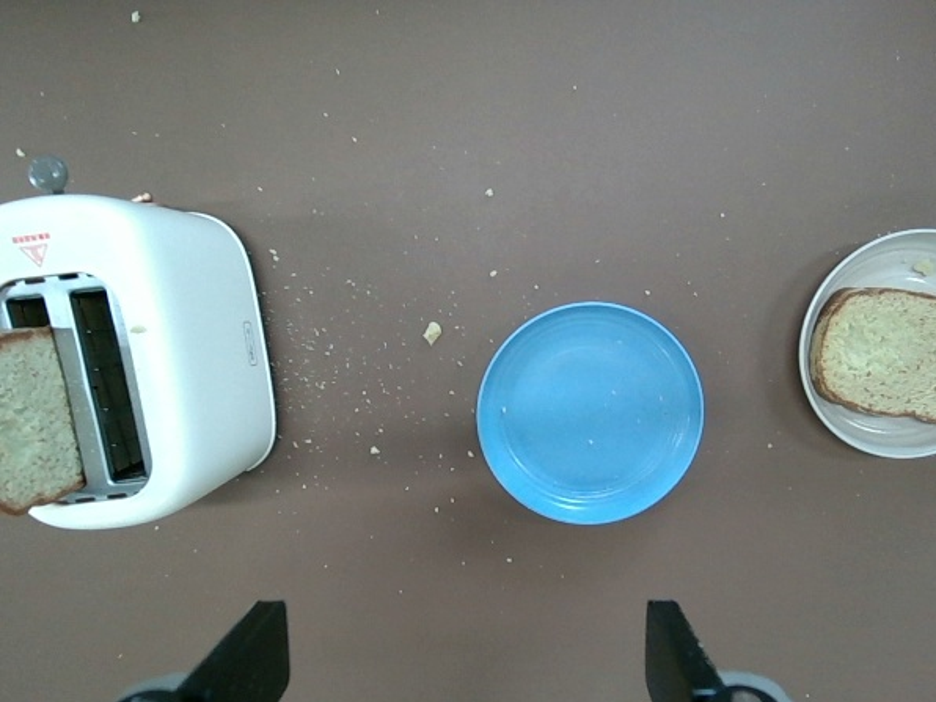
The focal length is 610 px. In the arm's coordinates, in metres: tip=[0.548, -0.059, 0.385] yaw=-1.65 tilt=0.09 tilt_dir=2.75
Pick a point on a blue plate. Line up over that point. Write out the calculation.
Blue plate: at (591, 407)
Where the gripper would land: (508, 378)
Offset right in the picture ≈ 0.074 m
Offset up in the picture ≈ -0.029 m
Picture right, in the arm's axes = (cos(yaw), sin(yaw)) = (cos(-1.65), sin(-1.65)) = (-0.079, -0.997)
Picture up, in the arm's axes = (-sin(yaw), cos(yaw)) = (0.997, -0.079)
Move = offset right × picture right + offset up × picture up = 0.074 × (-0.079, -0.997) + (-0.029) × (0.997, -0.079) = (-0.035, -0.071) m
Target = tip + move = (0.548, -0.059) + (-0.035, -0.071) = (0.513, -0.130) m
Distance to move = √((-0.035)² + (-0.071)²) = 0.079 m
Lined up before the move (within 0.02 m)? 0.079 ≥ 0.02, so no
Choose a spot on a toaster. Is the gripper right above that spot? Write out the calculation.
Toaster: at (142, 289)
Where the gripper would land: (508, 378)
Offset right in the picture ≈ -0.227 m
Offset up in the picture ≈ 0.086 m
Picture right, in the arm's axes = (cos(yaw), sin(yaw)) = (cos(-1.65), sin(-1.65)) = (-0.079, -0.997)
Picture up, in the arm's axes = (-sin(yaw), cos(yaw)) = (0.997, -0.079)
Move = offset right × picture right + offset up × picture up = -0.227 × (-0.079, -0.997) + 0.086 × (0.997, -0.079) = (0.104, 0.220) m
Target = tip + move = (0.548, -0.059) + (0.104, 0.220) = (0.652, 0.161) m
Distance to move = √(0.104² + 0.220²) = 0.243 m
Lined up (within 0.02 m)? 0.243 ≥ 0.02, so no
